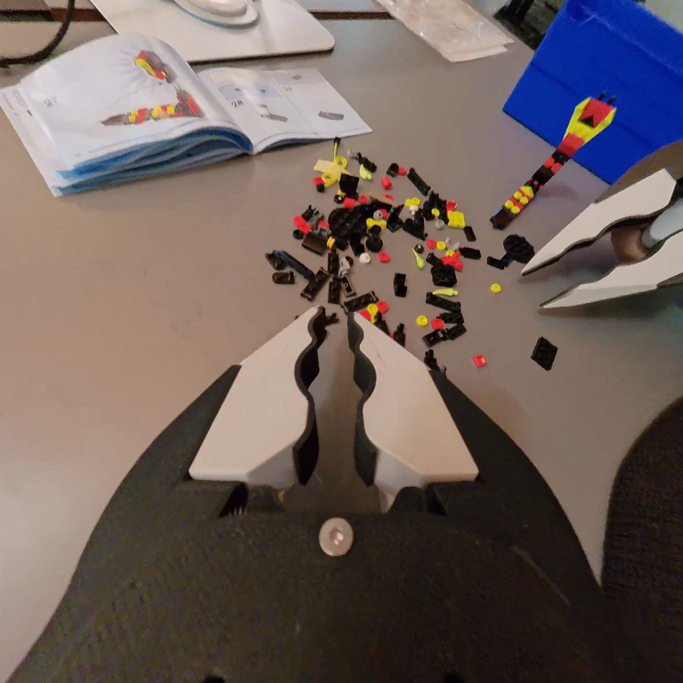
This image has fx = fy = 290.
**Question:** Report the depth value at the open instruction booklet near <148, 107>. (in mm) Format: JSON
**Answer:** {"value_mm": 193}

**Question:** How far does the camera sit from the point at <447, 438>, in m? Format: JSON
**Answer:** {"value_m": 0.072}

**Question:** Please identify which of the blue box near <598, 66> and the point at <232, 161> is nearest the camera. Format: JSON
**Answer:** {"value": "point at <232, 161>"}

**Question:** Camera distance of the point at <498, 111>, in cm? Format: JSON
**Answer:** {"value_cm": 38.4}

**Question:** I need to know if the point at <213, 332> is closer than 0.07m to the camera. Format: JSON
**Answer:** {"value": false}

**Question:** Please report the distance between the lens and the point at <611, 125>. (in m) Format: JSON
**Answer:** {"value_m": 0.338}

